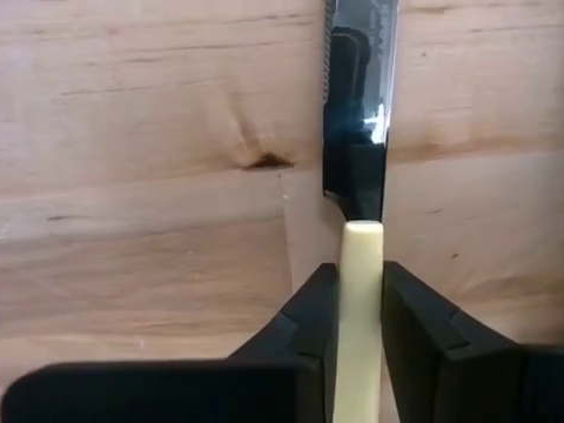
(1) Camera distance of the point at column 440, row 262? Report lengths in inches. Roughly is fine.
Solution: 4 in or so.
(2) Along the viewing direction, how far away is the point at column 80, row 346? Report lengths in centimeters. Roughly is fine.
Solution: Depth: 12 cm.
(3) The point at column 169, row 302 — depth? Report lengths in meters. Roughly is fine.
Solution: The camera is 0.12 m from the point at column 169, row 302.
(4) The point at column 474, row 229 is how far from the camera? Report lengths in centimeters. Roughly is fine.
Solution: It's about 10 cm away.
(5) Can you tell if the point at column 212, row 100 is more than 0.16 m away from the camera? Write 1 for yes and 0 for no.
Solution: 0
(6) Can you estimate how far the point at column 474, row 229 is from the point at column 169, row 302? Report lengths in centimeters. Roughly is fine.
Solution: approx 9 cm
